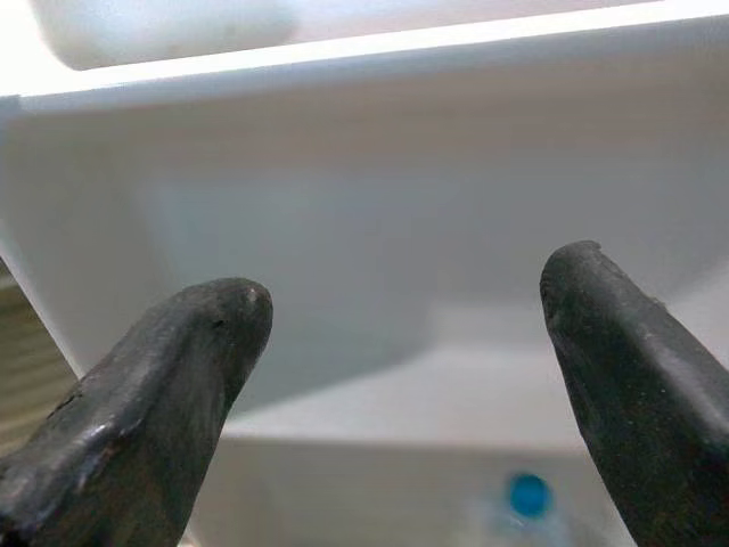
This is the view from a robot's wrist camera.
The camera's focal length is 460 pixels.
Can you tell how much farther the camera is from pixel (426, 68) than from pixel (723, 407)?
Answer:
About 8.9 cm
Which of pixel (245, 282) and the bottle at (527, 501) is at the greater distance from the camera?
Answer:
The bottle at (527, 501)
What's the distance to pixel (635, 295) from the camera position?
Answer:
About 7.5 cm
Determine whether pixel (90, 300) is located at a distance greater than 46 cm from the camera. True or false?
Answer:
False
Distance from pixel (218, 80) to the bottle at (527, 501)?
Answer:
About 34.3 cm
What's the distance between pixel (723, 407) and pixel (90, 300)?
Answer:
About 26.0 cm
If I'm looking through this camera, how far away is pixel (218, 80)?
Answer:
About 15.6 cm
